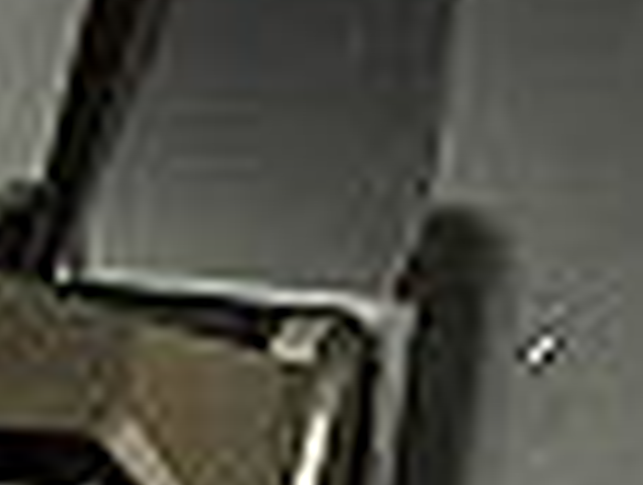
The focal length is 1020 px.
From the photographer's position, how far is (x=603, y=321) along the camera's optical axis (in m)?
0.393

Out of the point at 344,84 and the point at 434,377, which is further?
the point at 344,84

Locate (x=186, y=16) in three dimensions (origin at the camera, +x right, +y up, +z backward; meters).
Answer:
(-0.068, 0.111, -0.520)

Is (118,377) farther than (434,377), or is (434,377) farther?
(434,377)

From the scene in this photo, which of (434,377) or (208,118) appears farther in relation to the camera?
(208,118)

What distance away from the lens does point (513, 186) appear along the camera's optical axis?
0.417m

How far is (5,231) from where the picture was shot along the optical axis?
1.582ft

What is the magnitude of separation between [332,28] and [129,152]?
4.52 inches

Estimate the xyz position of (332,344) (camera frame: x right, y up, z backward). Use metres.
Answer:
(0.004, -0.038, -0.374)

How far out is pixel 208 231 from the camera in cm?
47.8

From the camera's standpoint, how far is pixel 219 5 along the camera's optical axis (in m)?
0.518

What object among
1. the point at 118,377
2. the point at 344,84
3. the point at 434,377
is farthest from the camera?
the point at 344,84

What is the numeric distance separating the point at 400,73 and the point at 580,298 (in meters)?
0.141

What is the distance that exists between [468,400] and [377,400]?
0.035 metres

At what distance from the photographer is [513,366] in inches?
15.50

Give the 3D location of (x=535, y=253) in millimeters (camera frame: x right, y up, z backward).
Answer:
(85, -5, -406)

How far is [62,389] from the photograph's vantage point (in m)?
0.223

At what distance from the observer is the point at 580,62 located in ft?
1.405

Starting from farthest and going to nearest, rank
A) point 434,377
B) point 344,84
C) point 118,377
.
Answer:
point 344,84 → point 434,377 → point 118,377

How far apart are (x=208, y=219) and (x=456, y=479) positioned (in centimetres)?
17.4

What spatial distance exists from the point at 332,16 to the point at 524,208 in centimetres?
14.7

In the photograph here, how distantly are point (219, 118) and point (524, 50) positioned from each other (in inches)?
5.79

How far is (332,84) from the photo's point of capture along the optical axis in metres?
0.482
